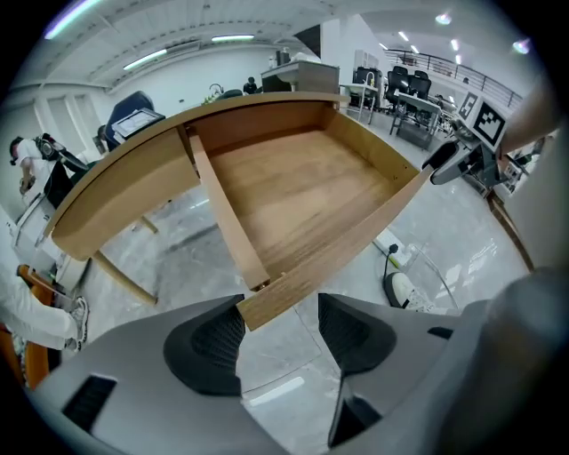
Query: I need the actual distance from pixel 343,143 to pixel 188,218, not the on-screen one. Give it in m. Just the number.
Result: 0.752
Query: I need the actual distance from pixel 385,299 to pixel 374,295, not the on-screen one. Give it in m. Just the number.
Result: 0.046
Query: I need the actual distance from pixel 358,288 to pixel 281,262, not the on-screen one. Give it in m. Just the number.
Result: 0.374
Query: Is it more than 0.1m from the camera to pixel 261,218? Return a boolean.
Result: True
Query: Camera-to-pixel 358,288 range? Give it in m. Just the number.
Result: 0.385
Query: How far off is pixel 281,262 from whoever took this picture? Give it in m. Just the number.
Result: 0.156
